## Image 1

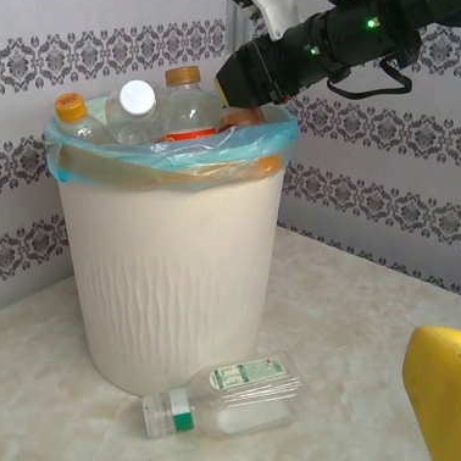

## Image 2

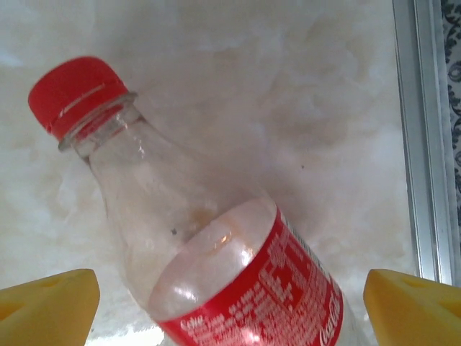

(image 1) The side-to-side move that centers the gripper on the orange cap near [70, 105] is 9.6 centimeters to the left.
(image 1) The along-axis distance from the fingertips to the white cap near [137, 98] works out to 34.4 centimeters.
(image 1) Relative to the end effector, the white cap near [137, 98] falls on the left.
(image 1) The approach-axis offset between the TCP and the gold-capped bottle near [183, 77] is 43.5 centimeters.
